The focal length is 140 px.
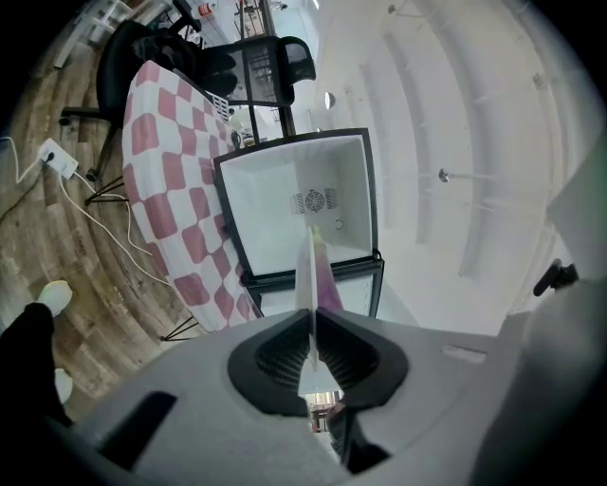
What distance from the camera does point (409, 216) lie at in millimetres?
3222

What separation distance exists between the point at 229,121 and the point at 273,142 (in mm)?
433

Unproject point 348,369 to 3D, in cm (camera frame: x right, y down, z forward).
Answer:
(2.5, 7.7, 6.7)

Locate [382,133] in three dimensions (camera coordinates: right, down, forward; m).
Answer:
(2.172, -3.088, 3.217)

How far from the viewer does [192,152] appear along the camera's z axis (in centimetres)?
29.8

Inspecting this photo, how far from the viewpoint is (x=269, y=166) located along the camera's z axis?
558 mm

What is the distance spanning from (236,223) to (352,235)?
454 mm

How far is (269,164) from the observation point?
0.534 m

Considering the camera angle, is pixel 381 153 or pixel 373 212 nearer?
pixel 373 212

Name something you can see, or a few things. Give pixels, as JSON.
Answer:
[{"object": "eggplant", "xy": [328, 284]}, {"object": "plate", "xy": [310, 276]}]

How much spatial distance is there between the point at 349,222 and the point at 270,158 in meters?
0.407

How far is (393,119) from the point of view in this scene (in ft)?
8.740

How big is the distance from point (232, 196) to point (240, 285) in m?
0.306

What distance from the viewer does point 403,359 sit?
42mm

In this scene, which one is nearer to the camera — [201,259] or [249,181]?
[201,259]

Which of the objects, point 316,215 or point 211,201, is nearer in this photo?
point 211,201

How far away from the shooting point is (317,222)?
66.7cm

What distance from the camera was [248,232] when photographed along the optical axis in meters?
0.508
